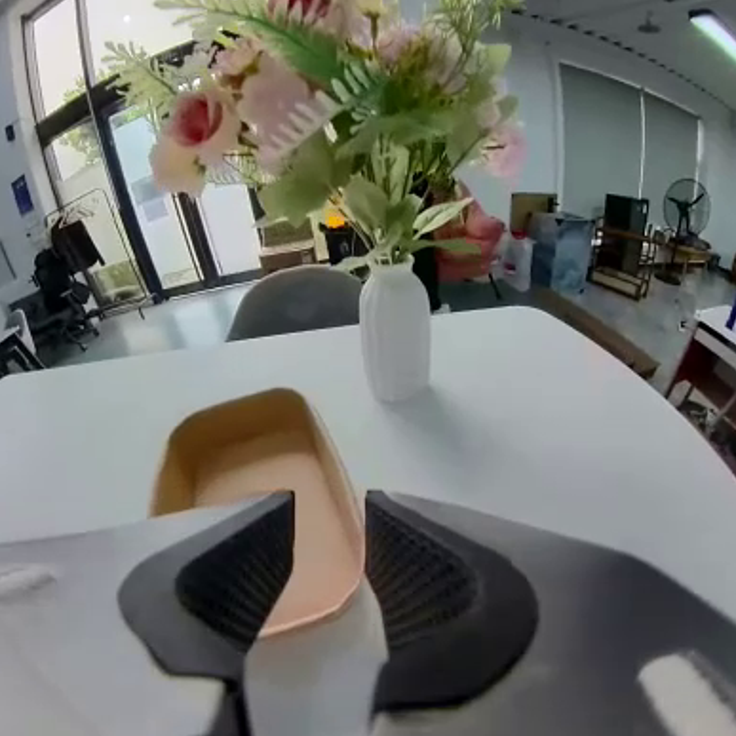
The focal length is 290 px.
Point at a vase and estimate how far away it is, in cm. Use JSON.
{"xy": [396, 329], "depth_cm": 21.8}
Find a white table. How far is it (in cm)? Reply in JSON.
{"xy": [575, 432], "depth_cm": 19.1}
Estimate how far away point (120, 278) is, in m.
3.261
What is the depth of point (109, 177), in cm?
253.8
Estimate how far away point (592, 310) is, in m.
2.138
